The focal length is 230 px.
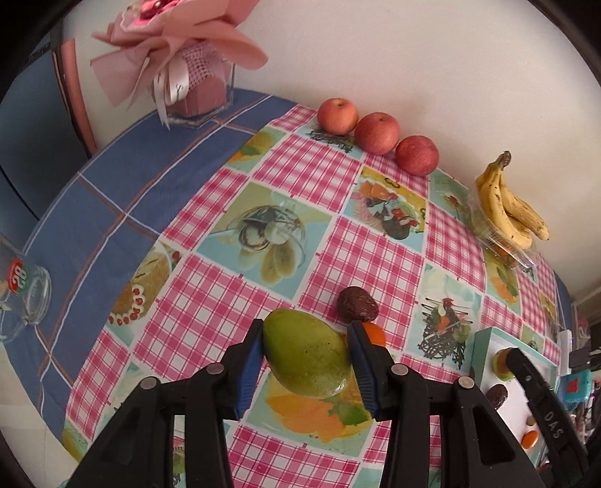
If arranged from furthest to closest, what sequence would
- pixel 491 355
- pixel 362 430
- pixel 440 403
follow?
pixel 491 355 → pixel 362 430 → pixel 440 403

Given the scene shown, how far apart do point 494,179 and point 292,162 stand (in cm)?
32.0

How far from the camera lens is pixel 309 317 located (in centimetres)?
10.7

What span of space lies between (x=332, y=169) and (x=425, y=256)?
0.574 ft

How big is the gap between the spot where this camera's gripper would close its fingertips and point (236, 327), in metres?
0.10

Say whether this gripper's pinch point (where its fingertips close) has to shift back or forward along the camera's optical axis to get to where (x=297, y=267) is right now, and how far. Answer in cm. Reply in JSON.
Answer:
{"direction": "forward", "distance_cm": 10.8}

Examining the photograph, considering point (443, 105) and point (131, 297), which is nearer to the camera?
point (131, 297)

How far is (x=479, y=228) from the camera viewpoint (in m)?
0.29

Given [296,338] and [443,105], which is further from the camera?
[443,105]

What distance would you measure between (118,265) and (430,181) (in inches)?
19.56

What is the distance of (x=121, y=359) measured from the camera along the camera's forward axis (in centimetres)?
16.0

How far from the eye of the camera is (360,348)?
3.43 inches

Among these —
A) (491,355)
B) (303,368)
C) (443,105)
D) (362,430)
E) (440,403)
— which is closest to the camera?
(440,403)

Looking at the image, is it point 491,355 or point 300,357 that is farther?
point 491,355

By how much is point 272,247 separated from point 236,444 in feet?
0.66

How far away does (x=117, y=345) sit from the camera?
0.17m

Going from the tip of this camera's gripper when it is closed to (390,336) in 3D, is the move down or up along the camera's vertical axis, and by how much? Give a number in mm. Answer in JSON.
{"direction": "down", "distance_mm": 41}

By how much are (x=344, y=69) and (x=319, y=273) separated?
387 mm

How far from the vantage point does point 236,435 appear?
157 mm

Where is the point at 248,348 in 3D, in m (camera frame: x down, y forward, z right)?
(0.034, 0.086, -0.022)

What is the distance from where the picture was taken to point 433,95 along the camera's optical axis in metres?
0.28

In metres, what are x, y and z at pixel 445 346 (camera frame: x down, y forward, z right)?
(0.098, 0.227, 0.169)

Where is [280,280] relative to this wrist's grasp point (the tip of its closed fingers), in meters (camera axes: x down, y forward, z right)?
(-0.019, 0.098, -0.023)

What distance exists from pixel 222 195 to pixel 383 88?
34.9cm

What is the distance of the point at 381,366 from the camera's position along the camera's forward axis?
0.07m

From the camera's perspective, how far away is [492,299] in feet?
0.86

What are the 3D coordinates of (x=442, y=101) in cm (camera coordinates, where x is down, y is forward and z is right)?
(-29.5, 28.4, 25.1)
